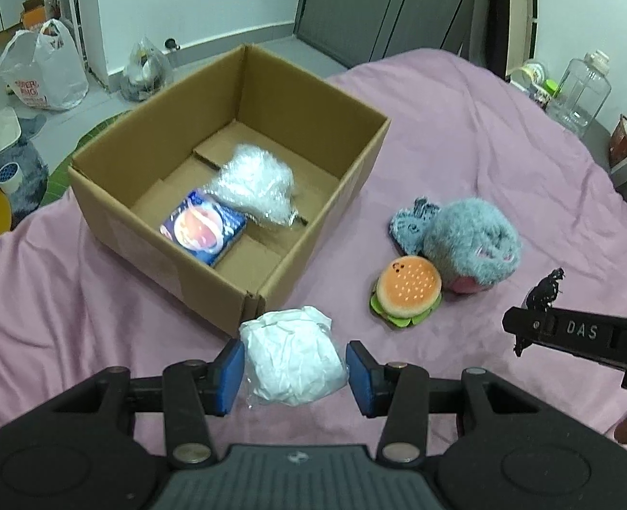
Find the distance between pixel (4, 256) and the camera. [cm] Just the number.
22.2
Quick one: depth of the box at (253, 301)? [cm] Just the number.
17.7
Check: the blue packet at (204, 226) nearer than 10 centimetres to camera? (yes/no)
no
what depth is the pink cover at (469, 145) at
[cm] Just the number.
42.6
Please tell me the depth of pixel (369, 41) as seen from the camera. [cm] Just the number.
125.6
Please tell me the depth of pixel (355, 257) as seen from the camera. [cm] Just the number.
30.4
